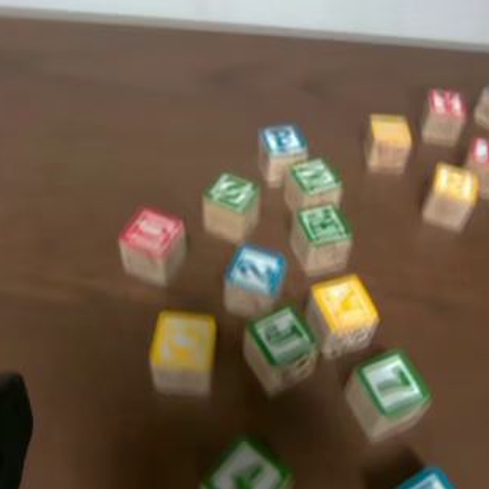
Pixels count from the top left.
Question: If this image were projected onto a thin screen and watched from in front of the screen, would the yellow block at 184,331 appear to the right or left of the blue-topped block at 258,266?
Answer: Left.

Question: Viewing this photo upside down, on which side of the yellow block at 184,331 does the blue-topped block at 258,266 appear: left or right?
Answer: Left.

